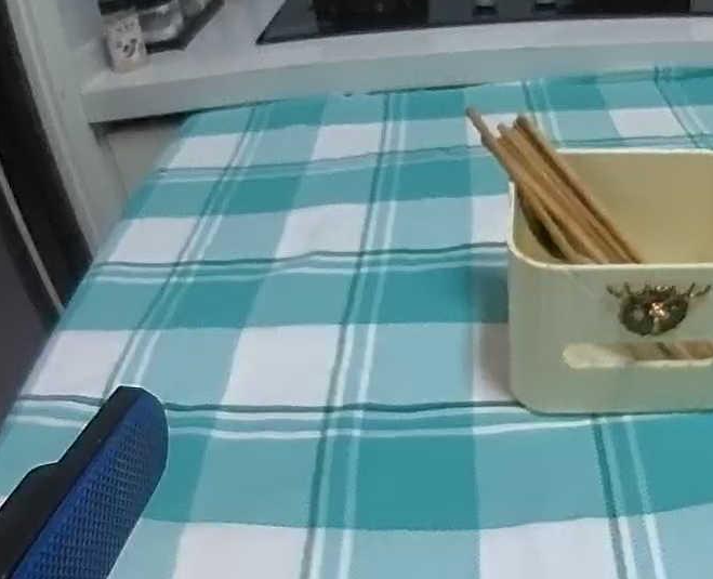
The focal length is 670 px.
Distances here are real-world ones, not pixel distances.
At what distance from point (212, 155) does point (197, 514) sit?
18.80 inches

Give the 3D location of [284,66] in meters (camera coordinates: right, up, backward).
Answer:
(-0.097, 0.280, -0.814)

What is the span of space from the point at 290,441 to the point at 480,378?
13.4 centimetres

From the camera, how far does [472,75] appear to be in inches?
31.28

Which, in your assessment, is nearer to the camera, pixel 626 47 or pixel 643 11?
pixel 626 47

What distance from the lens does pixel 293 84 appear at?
828 mm

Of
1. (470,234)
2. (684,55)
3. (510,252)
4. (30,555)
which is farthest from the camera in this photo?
(684,55)

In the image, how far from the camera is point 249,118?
82.1cm

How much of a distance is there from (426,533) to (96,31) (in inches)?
33.36

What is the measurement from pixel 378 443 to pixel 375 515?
0.055 metres

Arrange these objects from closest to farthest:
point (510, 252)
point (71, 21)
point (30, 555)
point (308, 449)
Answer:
point (30, 555) < point (510, 252) < point (308, 449) < point (71, 21)

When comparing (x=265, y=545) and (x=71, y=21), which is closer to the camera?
(x=265, y=545)

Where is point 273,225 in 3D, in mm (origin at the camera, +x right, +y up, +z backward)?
(-79, 59, -628)

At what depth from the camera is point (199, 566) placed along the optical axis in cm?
36.4

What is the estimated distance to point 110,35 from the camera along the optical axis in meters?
0.858

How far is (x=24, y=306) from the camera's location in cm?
105.4

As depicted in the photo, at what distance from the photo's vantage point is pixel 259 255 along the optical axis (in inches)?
23.36

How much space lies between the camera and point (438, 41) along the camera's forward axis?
80.9cm

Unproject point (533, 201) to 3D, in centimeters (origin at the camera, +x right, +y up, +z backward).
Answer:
(11.0, 5.4, -40.1)

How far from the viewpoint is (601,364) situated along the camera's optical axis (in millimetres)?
374

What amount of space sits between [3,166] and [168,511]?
689 millimetres

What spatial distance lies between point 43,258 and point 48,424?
59.0 cm

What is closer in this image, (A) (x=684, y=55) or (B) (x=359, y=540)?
(B) (x=359, y=540)
